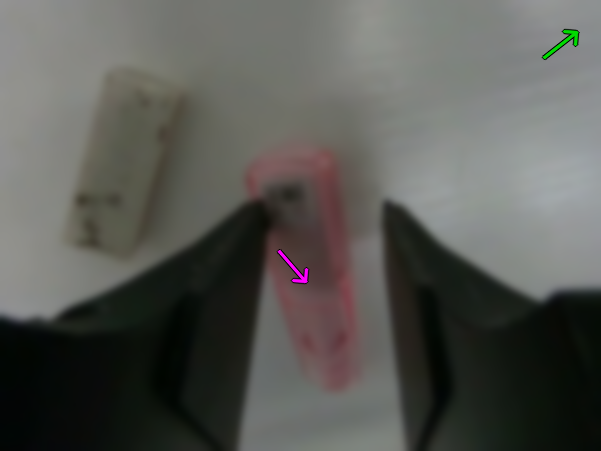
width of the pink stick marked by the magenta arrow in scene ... 1.0 inches
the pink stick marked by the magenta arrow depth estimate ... 6.1 inches
